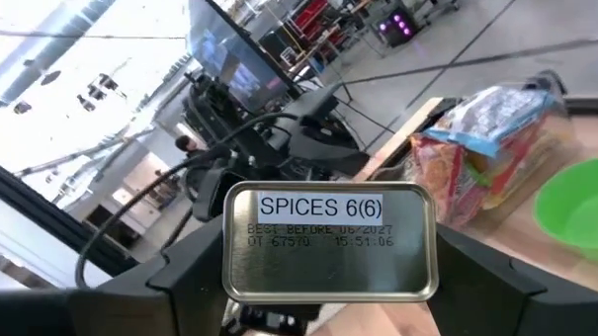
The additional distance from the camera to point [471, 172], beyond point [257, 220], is 326 mm.
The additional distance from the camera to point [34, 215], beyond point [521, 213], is 124 mm.
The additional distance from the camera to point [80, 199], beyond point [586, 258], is 3654 mm.
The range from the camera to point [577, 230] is 350 mm.
